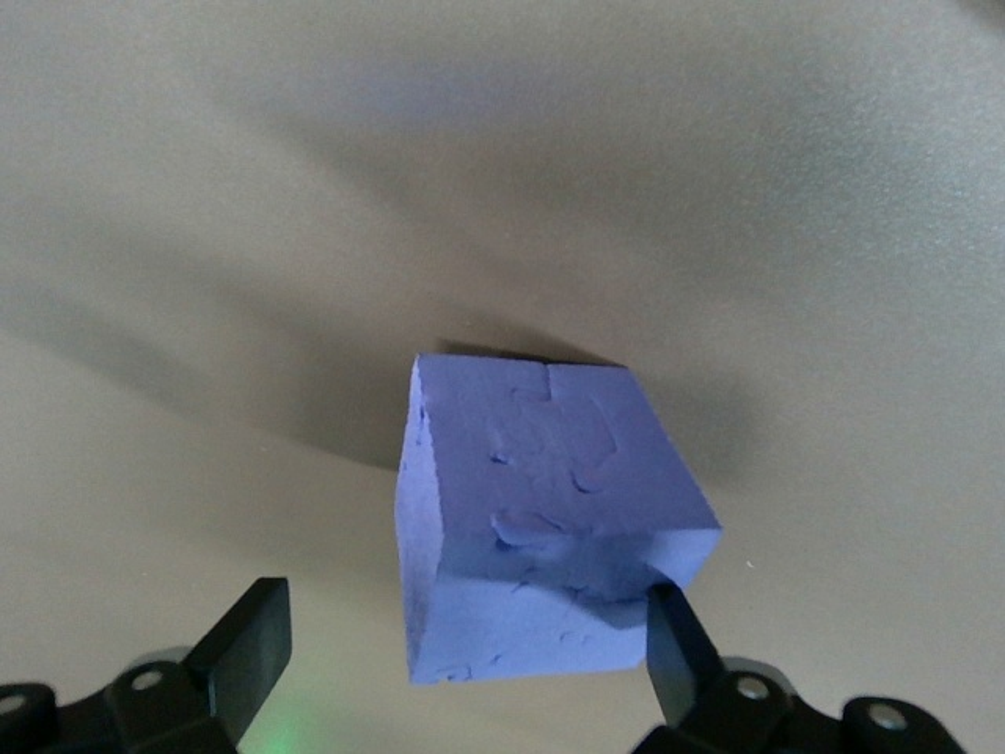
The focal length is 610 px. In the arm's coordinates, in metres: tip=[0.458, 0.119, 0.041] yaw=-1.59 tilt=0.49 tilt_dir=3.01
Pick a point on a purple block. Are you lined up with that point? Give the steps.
Purple block: pixel (550, 501)
Going straight down, the gripper lands at: (469, 613)
Error right in the picture ≈ 0.021 m
Error up in the picture ≈ 0.048 m
Picture right, in the arm's axes = (cos(yaw), sin(yaw)) = (cos(-1.59), sin(-1.59)) = (-0.019, -1.000)
Picture up, in the arm's axes = (-sin(yaw), cos(yaw)) = (1.000, -0.019)
Move = error right * picture right + error up * picture up = 0.021 * (-0.019, -1.000) + 0.048 * (1.000, -0.019) = (0.048, -0.022) m
Goal = tip + move = (0.458, 0.119) + (0.048, -0.022) = (0.506, 0.097) m
Distance to move = sqrt(0.048^2 + (-0.022)^2) = 0.053 m
Lined up (within 0.02 m)? 0.053 >= 0.02, so no
